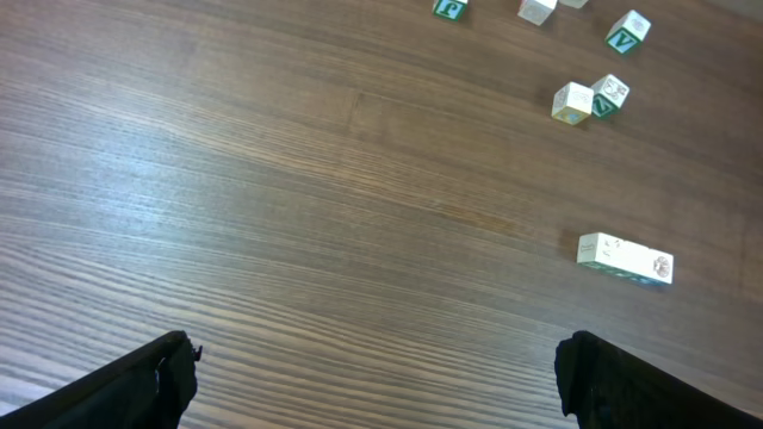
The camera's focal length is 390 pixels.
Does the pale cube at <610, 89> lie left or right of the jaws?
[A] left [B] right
B
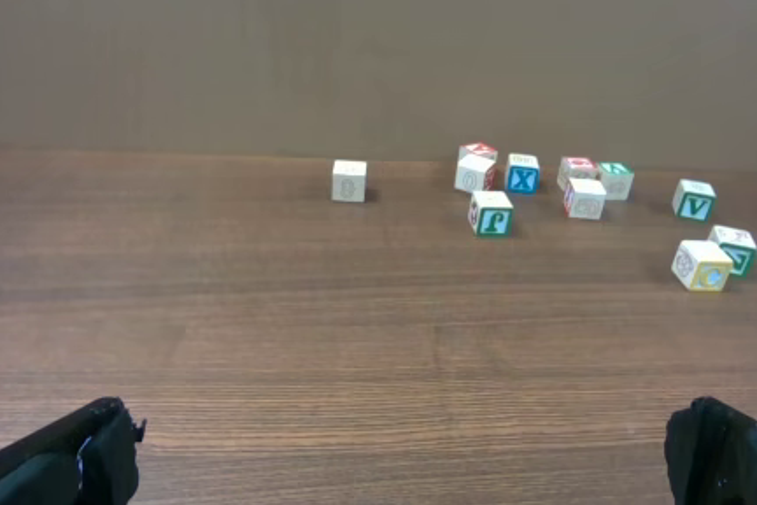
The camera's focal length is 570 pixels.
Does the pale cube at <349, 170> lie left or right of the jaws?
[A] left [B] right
A
